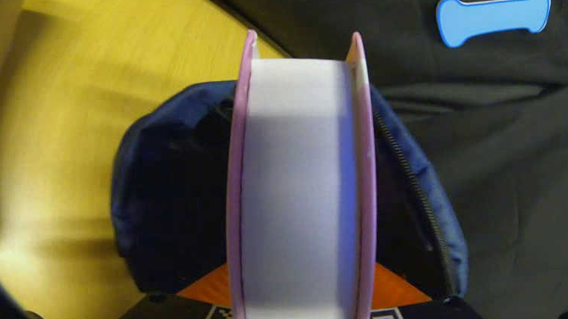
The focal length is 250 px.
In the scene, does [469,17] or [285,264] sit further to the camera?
[469,17]

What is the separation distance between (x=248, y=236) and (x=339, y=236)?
3.1 centimetres

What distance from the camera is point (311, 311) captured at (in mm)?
71

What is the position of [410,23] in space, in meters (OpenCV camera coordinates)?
(0.209, -0.261, 0.309)

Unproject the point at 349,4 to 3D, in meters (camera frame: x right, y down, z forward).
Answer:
(0.095, -0.272, 0.292)

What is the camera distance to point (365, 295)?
6.7 centimetres

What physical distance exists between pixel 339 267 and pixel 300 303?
0.068 ft

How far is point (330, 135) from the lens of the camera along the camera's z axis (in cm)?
8.7

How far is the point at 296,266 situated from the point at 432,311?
0.054m

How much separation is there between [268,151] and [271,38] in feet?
1.393

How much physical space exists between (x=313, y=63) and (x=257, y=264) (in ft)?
0.301

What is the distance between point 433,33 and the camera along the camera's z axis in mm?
319

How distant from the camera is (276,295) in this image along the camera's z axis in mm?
73

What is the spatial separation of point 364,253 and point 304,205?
1.10 inches

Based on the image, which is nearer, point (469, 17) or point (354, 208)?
point (354, 208)

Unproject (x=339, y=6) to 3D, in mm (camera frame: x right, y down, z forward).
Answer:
(81, -272, 302)

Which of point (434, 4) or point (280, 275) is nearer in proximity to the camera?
point (280, 275)

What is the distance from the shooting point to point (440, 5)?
24.4cm

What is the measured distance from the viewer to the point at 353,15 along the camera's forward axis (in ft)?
1.042

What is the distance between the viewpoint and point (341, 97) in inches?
3.58

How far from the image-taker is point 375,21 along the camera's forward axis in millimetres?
322
